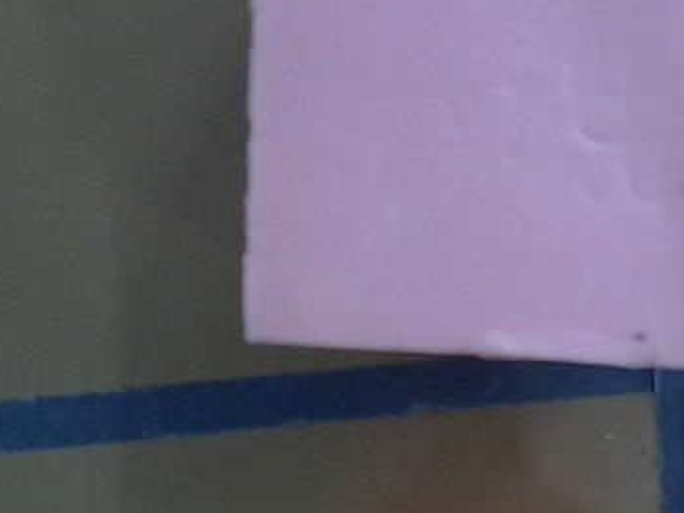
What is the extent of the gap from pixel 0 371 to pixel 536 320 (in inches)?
4.18

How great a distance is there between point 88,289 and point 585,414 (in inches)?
3.67

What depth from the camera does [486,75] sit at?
4.05 inches

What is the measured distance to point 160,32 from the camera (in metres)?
0.16

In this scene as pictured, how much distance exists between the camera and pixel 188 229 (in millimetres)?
165

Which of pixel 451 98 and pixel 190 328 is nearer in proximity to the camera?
pixel 451 98

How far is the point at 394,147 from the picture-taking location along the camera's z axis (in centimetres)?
10.4

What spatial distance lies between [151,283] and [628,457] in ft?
0.31

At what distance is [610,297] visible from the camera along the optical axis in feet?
0.34

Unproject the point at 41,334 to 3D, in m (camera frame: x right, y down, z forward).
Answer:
(-0.053, 0.014, 0.168)

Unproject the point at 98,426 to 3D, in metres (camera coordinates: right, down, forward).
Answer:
(-0.044, 0.031, 0.168)

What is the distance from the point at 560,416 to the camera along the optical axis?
0.17 metres

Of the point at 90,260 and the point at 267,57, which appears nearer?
the point at 267,57

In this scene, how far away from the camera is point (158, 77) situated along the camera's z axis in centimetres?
16.3

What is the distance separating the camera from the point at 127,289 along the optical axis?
0.546 ft

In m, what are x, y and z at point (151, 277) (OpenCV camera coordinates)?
(-0.034, 0.004, 0.166)

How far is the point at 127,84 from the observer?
6.45 inches

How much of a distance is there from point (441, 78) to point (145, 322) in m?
0.09

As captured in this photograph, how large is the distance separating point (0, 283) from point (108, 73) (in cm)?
4.2

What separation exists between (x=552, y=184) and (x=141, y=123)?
0.282ft

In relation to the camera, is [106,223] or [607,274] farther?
[106,223]
